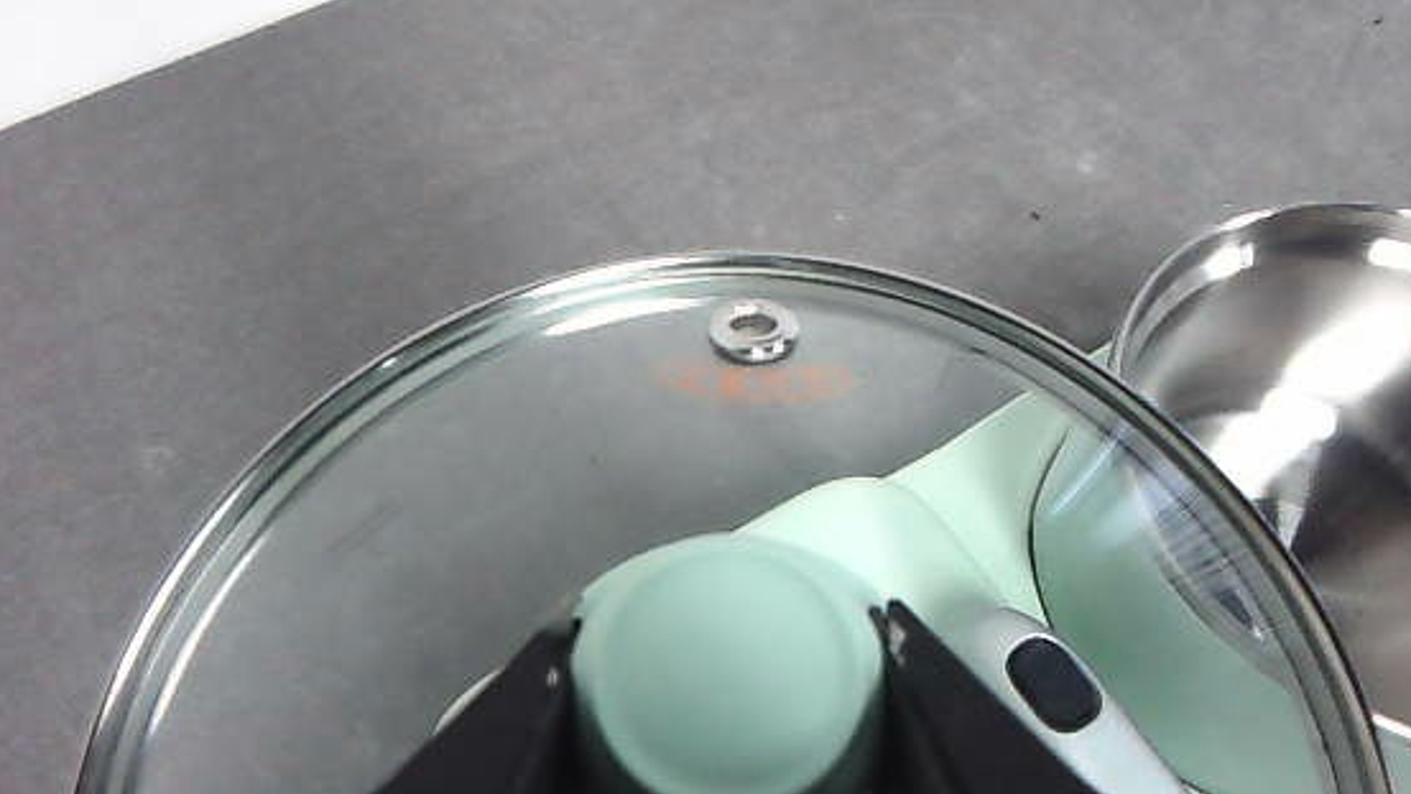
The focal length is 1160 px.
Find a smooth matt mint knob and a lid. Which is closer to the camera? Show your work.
Smooth matt mint knob: at (728, 649), depth: about 10.4 cm
Lid: at (320, 693), depth: about 14.6 cm
Compare the depths: 10.4 < 14.6
Closer to the camera: smooth matt mint knob
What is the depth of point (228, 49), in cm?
55.7
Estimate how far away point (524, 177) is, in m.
0.520
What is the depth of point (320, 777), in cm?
14.1
